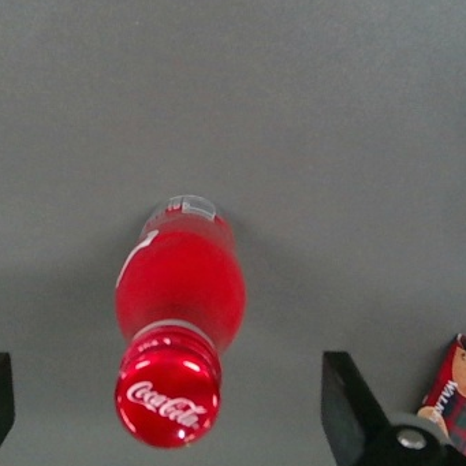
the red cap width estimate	1 in
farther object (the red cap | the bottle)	the bottle
